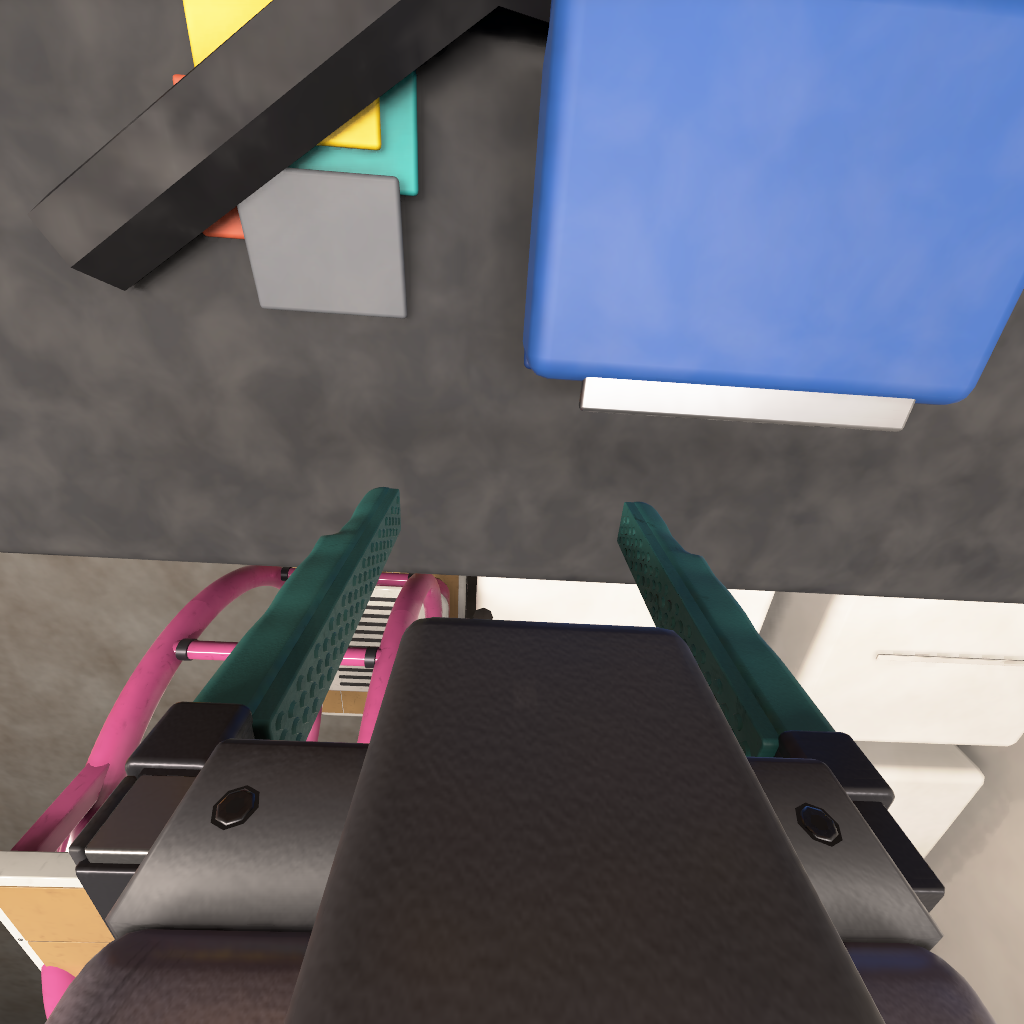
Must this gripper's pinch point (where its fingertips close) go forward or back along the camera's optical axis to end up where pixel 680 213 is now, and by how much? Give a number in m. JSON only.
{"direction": "forward", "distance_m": 0.033}

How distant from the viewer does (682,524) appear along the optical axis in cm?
39.3

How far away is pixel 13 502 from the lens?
377 millimetres

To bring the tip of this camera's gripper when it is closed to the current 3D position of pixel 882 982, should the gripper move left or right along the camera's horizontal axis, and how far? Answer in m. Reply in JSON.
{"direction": "right", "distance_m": 0.033}

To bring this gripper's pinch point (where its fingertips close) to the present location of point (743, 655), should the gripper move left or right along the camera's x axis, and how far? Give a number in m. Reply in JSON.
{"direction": "right", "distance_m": 0.048}

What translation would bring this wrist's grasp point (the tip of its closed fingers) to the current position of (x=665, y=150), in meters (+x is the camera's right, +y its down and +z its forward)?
(0.065, -0.154, 0.023)

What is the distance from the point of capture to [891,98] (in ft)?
0.608

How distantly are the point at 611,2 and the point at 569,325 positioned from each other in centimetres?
11.4

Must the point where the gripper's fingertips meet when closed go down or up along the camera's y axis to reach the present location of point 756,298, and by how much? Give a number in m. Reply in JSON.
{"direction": "up", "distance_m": 0.103}

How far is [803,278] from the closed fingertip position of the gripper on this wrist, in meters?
0.181

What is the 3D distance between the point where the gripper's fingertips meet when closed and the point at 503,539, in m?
0.230

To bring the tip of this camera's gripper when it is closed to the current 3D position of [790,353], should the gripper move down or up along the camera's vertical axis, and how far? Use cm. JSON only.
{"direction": "up", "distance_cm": 8.0}

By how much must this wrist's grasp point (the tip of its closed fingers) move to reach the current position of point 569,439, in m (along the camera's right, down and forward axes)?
(0.046, -0.058, 0.190)

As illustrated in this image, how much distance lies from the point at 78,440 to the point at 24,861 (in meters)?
0.460

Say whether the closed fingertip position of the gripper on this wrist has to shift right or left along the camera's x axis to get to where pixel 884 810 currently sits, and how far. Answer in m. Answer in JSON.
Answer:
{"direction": "right", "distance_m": 0.055}

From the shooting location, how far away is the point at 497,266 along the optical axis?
0.307 m

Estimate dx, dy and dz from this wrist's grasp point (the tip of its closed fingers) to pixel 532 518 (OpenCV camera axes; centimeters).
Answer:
(1.8, 0.4, 22.0)

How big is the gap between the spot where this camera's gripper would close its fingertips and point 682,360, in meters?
0.130

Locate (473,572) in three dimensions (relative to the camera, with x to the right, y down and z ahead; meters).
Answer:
(-0.035, 0.055, 0.413)

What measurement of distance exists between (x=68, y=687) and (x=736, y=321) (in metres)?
2.397
